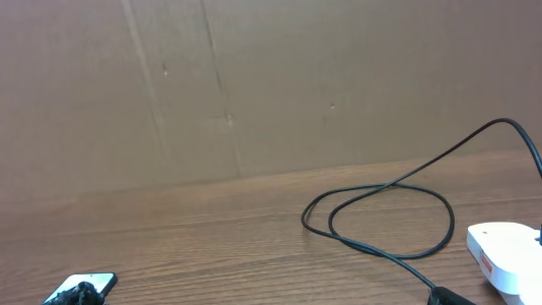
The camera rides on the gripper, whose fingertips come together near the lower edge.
Do we move right or left to line up with the white adapter near (537, 275)?
=> right
How far is it from the fingertips to the phone near (104, 280) in inches?
=> 15.5 inches
